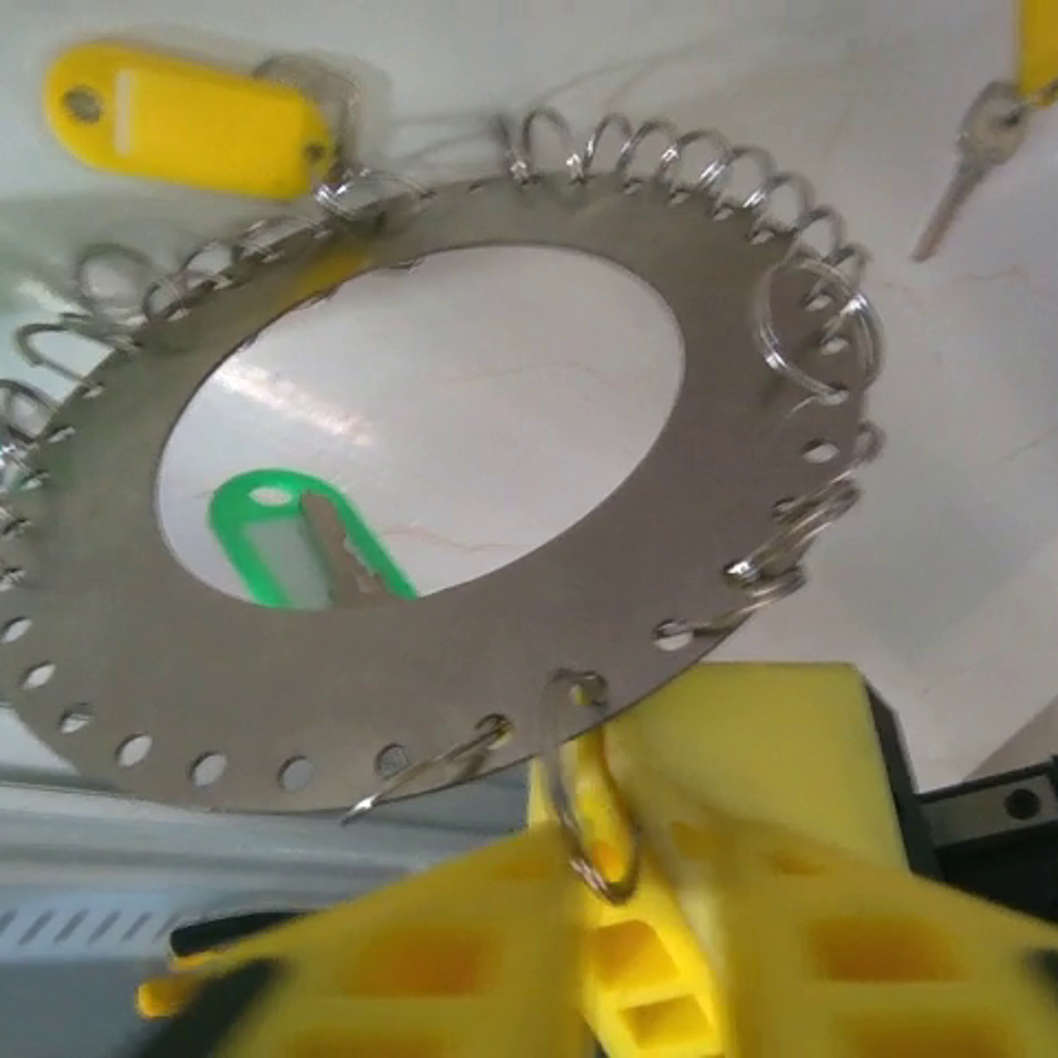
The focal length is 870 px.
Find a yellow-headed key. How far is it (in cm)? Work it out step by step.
Location: (177, 115)
Edge pixels: (178, 183), (200, 61)
Apparent span = √((200 − 178)² + (183 − 61)²) = 124 px
Actual span ≈ 2.2 cm
Depth = focal length × actual span ÷ apparent span = 870 × 2.2 ÷ 124 = 15.4 cm
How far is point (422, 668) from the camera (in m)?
0.101
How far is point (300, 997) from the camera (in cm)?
6.1
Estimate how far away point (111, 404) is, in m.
0.162
